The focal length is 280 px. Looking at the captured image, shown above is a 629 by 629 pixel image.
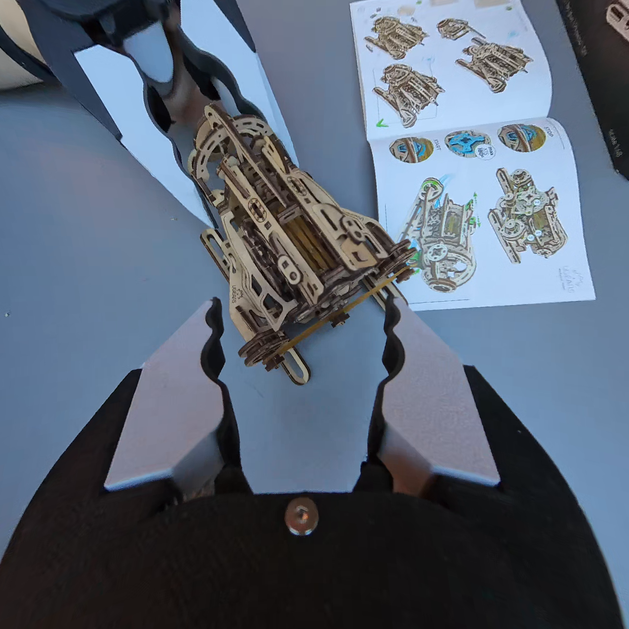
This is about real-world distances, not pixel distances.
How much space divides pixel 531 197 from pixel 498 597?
24.9cm

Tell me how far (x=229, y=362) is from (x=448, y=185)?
211 millimetres

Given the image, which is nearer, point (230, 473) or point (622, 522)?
point (230, 473)

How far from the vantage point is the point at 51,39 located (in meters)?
0.138

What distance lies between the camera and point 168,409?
0.240ft

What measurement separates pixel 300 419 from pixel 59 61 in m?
0.239

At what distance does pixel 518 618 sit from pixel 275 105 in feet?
0.735

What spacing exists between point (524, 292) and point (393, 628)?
22.1 centimetres

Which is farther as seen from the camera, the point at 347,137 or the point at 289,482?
the point at 347,137

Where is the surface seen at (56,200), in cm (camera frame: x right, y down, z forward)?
(-23.3, -10.2, 24.7)

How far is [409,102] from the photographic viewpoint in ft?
0.766

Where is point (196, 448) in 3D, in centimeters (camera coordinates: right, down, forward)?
(-2.8, 3.1, 6.4)

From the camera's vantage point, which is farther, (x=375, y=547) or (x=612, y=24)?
(x=612, y=24)

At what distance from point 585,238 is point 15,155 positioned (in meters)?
0.492

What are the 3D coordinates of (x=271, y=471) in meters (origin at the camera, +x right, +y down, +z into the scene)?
(-0.030, 0.106, 0.186)

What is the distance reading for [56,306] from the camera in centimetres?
22.4

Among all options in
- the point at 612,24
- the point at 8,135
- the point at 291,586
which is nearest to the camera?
the point at 291,586

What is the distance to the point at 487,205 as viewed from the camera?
214 millimetres

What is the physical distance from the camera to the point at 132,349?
21.2 centimetres

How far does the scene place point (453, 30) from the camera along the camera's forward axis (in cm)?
25.1

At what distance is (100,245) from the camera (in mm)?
234

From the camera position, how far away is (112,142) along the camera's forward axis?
25.8cm

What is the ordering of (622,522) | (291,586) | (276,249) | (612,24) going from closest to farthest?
(291,586) < (276,249) < (622,522) < (612,24)
